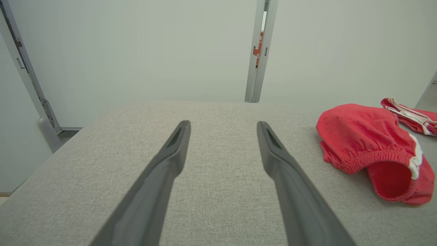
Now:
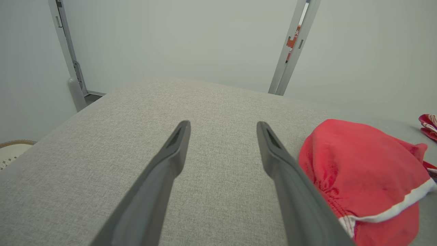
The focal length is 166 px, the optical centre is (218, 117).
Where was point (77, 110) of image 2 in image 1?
[52, 149]
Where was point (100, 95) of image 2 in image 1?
[76, 129]
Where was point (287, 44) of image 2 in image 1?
[254, 53]
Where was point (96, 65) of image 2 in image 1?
[67, 99]
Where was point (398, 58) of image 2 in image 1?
[354, 51]
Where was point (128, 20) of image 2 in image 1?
[94, 50]
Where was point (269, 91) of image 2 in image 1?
[245, 99]
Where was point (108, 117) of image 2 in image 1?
[83, 156]
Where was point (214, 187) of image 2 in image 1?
[199, 209]
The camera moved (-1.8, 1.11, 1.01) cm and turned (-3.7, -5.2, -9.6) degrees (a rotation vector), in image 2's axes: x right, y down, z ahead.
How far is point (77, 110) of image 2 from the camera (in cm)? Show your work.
In image 1: (52, 149)
Lens distortion: too large to triangulate
Depth by eye ~ 70.8 cm
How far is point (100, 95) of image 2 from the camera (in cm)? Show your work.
In image 1: (76, 129)
Lens distortion: too large to triangulate
Depth by eye ~ 90.4 cm
